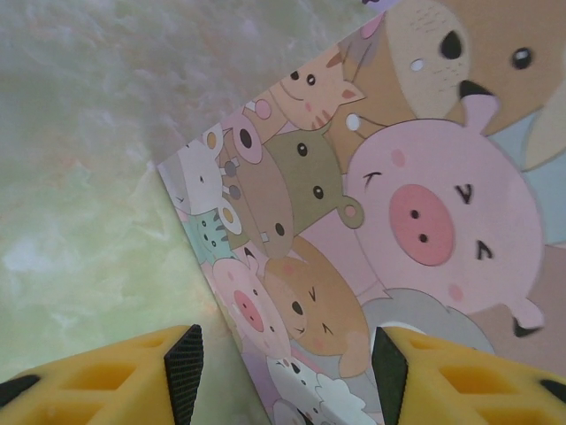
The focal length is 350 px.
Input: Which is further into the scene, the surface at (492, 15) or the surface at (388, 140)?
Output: It would be the surface at (388, 140).
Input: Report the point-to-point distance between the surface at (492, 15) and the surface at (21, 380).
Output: My estimate is 12.0 cm.
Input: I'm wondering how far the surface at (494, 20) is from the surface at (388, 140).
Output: 3.8 cm
